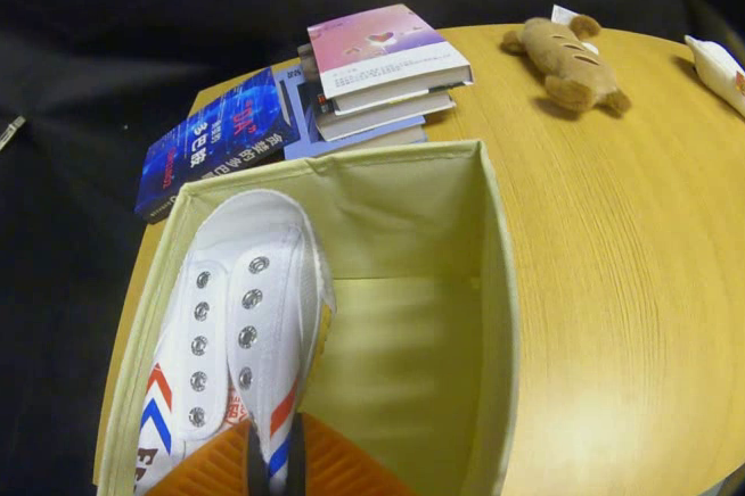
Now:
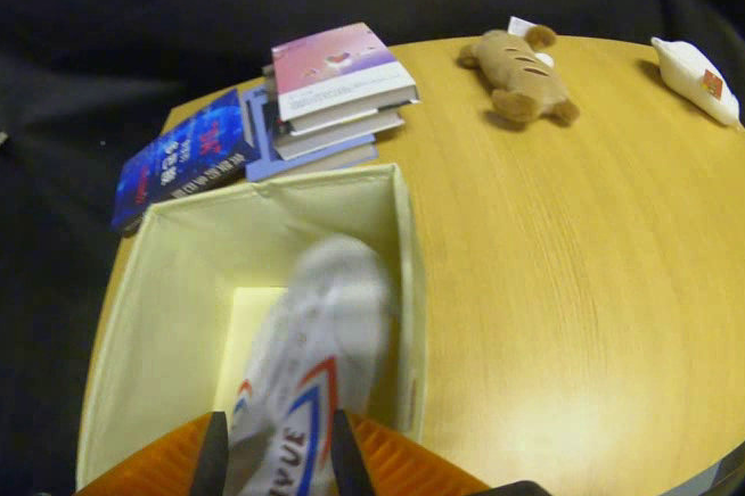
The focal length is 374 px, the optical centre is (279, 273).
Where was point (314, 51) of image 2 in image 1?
[355, 31]
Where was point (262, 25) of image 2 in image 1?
[293, 8]
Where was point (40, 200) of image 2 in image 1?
[60, 187]
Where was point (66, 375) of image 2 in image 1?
[85, 369]
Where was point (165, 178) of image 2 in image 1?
[195, 160]
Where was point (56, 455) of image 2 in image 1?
[74, 452]
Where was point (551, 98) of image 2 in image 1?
[605, 87]
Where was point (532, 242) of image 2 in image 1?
[594, 236]
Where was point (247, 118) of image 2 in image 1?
[283, 98]
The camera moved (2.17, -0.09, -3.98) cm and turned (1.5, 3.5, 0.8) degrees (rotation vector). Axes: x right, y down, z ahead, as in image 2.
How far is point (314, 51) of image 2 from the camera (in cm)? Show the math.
Same point in image 1: (355, 31)
Lens distortion: too large to triangulate
Depth ≈ 45.5 cm
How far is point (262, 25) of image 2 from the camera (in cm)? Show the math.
Same point in image 1: (293, 8)
Lens distortion: too large to triangulate
Depth ≈ 55.3 cm
